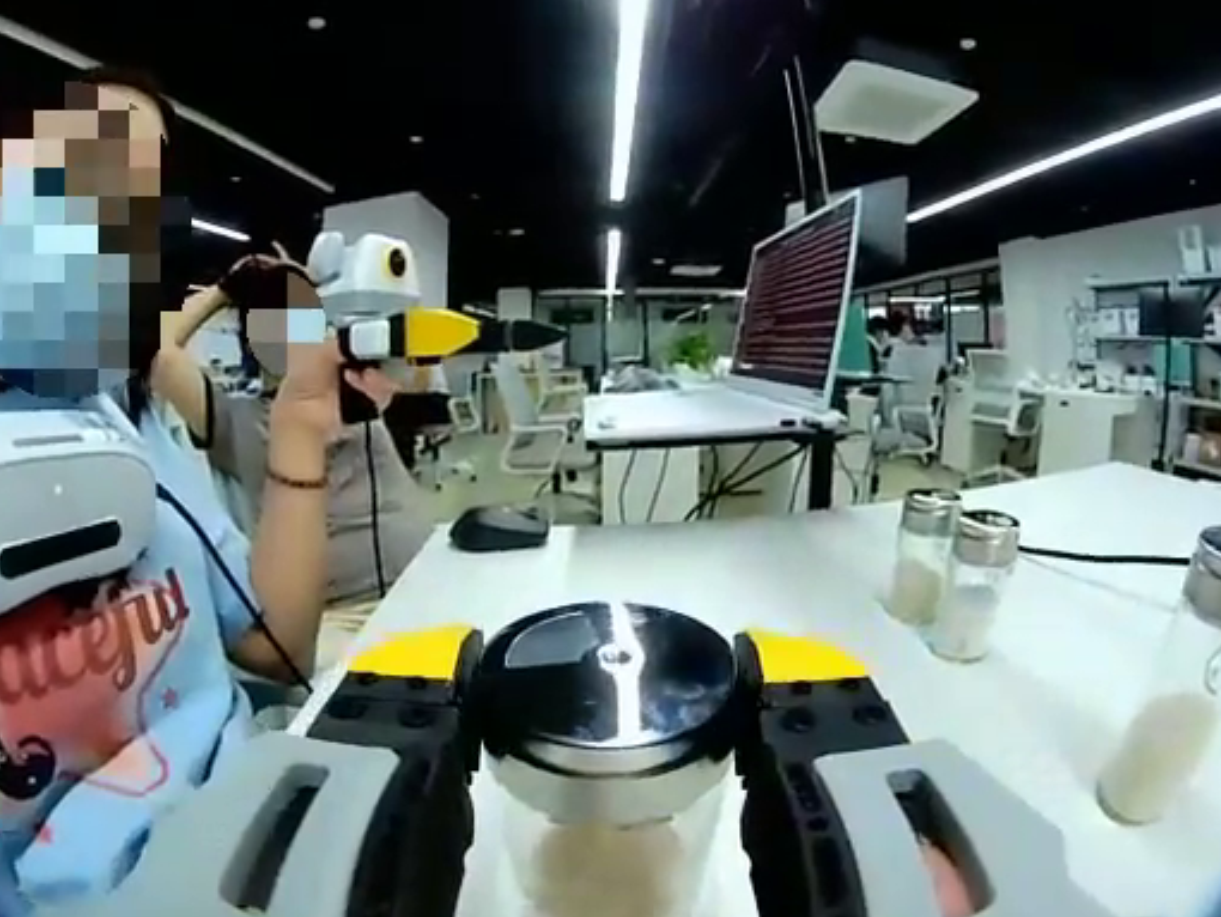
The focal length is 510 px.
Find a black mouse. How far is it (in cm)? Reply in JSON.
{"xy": [489, 527], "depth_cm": 46.5}
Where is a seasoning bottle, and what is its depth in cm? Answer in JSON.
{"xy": [985, 551], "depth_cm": 22.1}
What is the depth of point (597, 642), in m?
0.098
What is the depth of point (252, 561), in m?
0.331
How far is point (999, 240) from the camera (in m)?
3.734
